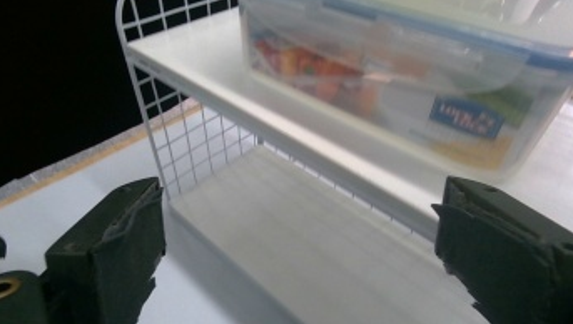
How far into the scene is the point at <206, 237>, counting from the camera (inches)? That's 14.9 in.
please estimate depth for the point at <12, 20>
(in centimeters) Its depth is about 81.1 cm.
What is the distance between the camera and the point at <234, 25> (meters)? The depth is 0.326 m.
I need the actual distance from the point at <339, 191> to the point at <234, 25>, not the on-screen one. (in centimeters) Close to 21.8 cm.
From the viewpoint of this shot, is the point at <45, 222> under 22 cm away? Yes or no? no
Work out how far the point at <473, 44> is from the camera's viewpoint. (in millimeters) The camera is 148 mm from the point at <473, 44>.
